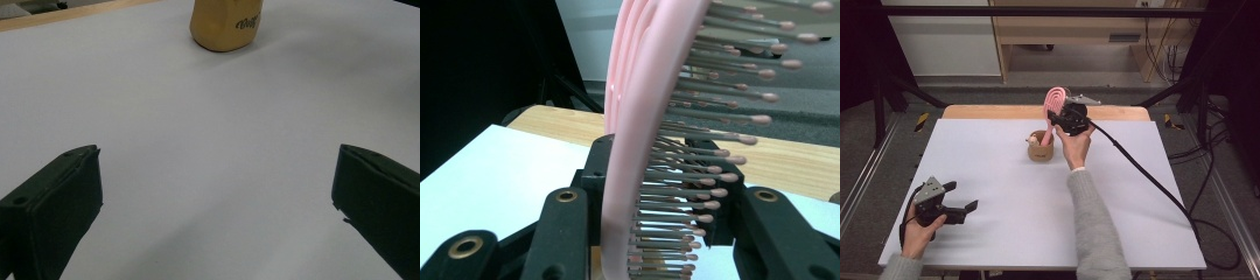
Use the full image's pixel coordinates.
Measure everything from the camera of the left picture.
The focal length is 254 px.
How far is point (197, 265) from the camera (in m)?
0.14
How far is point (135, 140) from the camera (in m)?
0.20
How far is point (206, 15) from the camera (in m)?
0.28
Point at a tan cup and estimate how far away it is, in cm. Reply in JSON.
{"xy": [225, 24], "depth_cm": 27.6}
